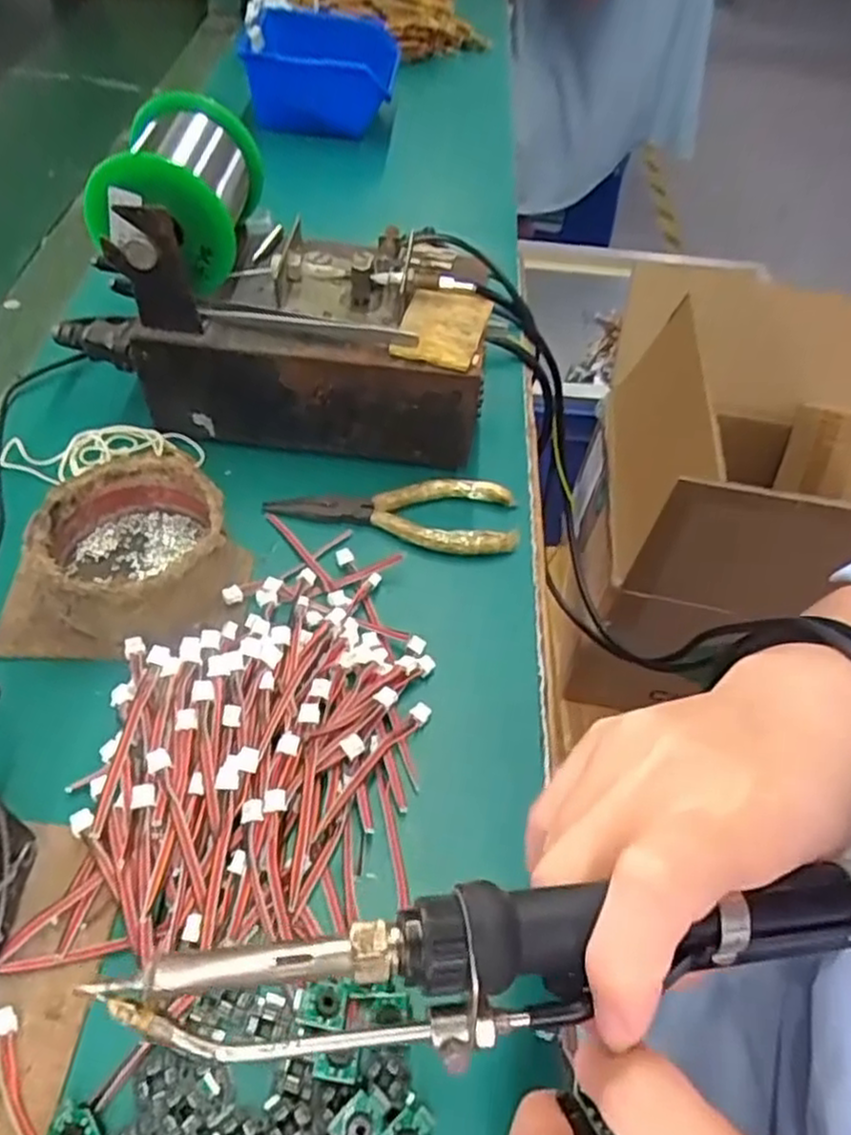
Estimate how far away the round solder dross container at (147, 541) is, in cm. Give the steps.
Opposite edges: (24, 569), (211, 481)
Physical size parallel to the image plane: about 9.7 cm
Apparent size = sqrt((211 - 24)^2 + (569 - 481)^2) = 207 px
Focal length: about 730 px
Depth = focal length * physical size / apparent size = 730 * 9.7 / 207 = 34.2 cm
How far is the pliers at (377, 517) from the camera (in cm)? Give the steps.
Opposite edges: (264, 507), (514, 507)
Physical size parallel to the image plane: about 13.4 cm
Apparent size = 514 - 264 = 250 px
Depth = focal length * physical size / apparent size = 730 * 13.4 / 250 = 39.1 cm
